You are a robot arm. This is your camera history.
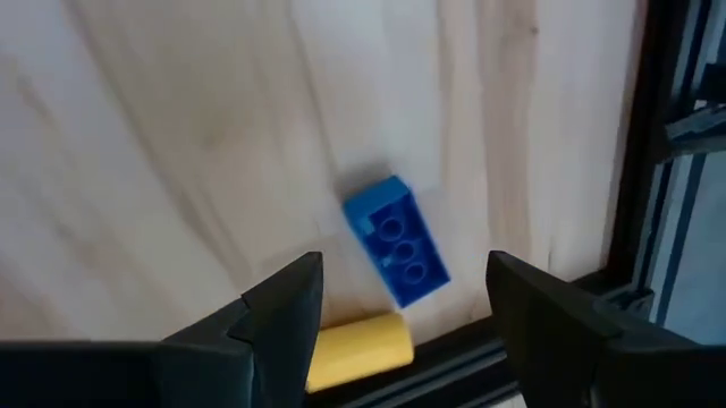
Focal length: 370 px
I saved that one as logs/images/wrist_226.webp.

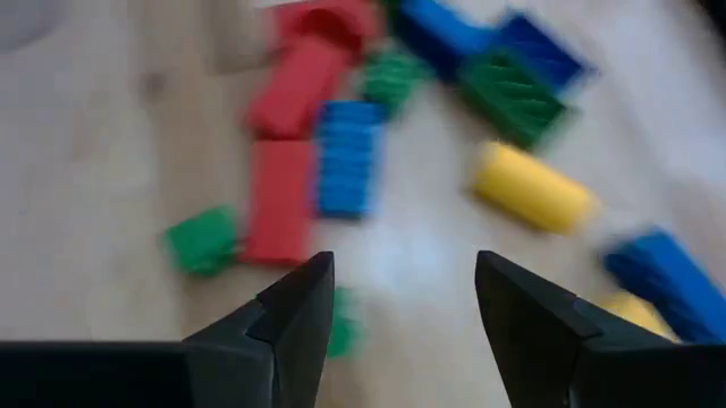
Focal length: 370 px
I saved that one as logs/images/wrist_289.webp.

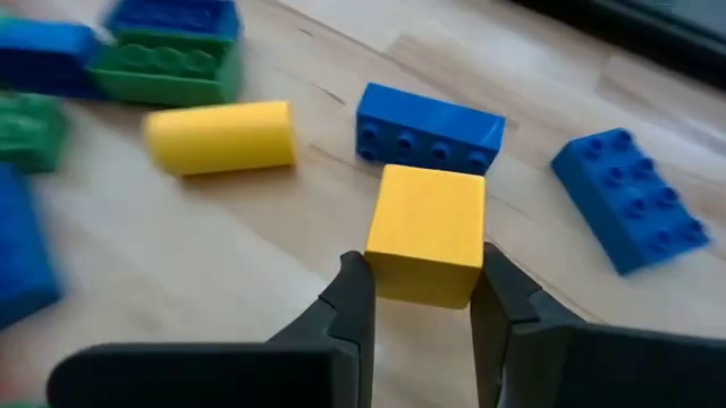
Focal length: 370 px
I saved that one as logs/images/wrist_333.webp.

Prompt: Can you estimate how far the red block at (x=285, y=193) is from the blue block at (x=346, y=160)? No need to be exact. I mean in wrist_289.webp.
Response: Measured point to point, the blue block at (x=346, y=160) and the red block at (x=285, y=193) are 4 cm apart.

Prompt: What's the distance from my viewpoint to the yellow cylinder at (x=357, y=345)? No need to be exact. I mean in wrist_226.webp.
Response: The range from the camera to the yellow cylinder at (x=357, y=345) is 20 cm.

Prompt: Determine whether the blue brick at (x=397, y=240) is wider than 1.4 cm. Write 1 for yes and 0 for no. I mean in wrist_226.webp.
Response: 1

